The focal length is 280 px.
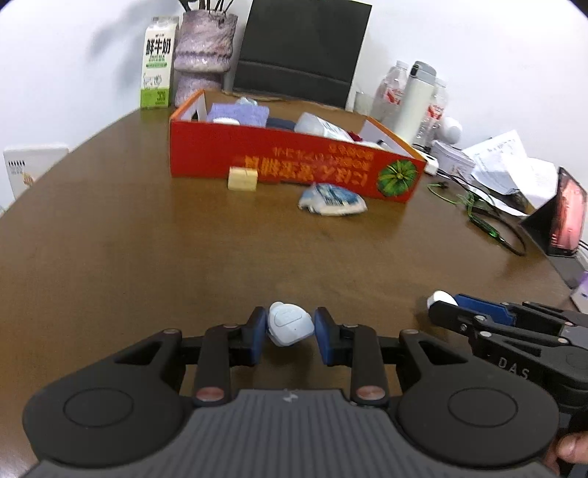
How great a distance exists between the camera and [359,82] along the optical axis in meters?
0.604

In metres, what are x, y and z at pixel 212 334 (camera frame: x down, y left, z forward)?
(0.032, 0.029, 0.094)

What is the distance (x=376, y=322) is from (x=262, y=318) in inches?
3.96

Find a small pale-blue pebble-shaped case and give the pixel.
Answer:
[289,328]

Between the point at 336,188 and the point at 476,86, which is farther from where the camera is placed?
the point at 476,86

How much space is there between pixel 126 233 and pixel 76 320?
0.307 feet

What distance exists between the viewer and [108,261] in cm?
18.1

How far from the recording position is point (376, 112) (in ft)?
1.940

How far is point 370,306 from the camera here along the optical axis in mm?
205

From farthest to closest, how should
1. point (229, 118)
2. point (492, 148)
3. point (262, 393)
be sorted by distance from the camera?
point (492, 148) → point (229, 118) → point (262, 393)

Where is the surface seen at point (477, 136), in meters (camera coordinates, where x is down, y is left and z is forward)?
(-0.348, -0.585, 0.673)

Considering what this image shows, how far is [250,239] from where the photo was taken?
236 millimetres

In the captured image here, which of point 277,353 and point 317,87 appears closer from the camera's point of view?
point 277,353

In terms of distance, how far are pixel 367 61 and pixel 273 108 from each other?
1.099ft

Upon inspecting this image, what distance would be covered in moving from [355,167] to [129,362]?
1.007 feet

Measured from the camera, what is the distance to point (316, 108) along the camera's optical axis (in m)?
0.463

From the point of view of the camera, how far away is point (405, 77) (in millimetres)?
556

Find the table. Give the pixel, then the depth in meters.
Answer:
[147,239], 0.209 meters

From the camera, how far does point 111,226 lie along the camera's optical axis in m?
0.210
